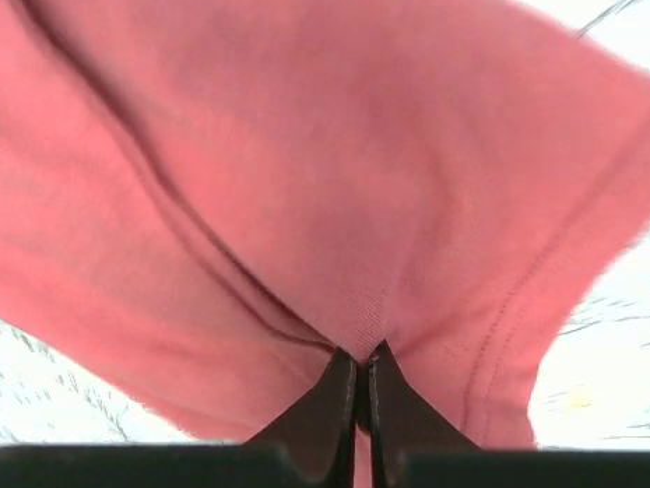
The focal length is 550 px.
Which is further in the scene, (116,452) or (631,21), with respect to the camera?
(631,21)

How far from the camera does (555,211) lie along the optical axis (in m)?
0.164

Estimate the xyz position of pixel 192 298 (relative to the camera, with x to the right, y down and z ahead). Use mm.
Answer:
(-41, 17, 173)

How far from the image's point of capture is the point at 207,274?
17.2 centimetres

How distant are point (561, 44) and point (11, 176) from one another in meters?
0.164

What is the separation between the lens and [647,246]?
17.0cm

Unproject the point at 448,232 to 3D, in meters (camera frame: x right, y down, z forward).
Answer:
(0.037, -0.003, 0.163)

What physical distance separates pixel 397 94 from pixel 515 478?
0.139m

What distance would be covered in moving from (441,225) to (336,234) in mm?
32

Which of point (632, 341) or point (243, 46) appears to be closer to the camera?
point (243, 46)

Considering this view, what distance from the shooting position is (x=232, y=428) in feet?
0.642

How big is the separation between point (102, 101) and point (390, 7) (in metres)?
0.085

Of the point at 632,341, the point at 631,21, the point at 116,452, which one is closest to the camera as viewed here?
the point at 116,452

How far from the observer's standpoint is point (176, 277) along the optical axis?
0.172 metres

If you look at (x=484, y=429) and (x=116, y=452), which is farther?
(x=484, y=429)

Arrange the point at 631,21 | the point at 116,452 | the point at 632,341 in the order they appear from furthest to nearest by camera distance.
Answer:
the point at 632,341, the point at 631,21, the point at 116,452

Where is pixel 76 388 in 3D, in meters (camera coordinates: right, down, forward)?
(-0.094, 0.055, 0.212)

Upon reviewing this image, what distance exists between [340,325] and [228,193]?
0.051m

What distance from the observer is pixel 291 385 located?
0.178 m

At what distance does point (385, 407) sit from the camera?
0.306 feet

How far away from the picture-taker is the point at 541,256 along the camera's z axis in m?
0.167

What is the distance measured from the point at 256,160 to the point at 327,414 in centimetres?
9.3

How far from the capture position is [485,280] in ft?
0.545
